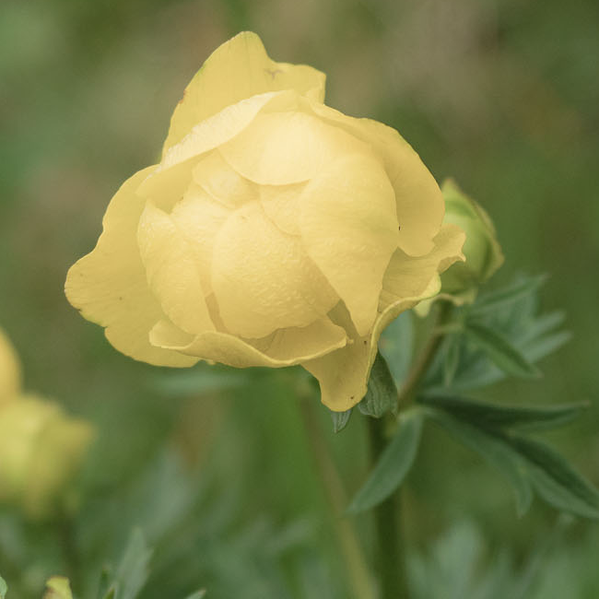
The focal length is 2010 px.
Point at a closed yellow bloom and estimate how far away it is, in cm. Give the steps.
Position in the image: (267, 230)
Endpoints: (69, 276), (437, 192)
Span in the image = sqrt((437 - 69)^2 + (276 - 192)^2) = 377 px
Physical span ≈ 3.4 cm
Depth = focal length * physical span / span in the image = 2010 * 3.4 / 377 = 18.1 cm
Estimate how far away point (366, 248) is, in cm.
17.7
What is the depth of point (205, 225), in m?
0.179
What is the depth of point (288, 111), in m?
0.182
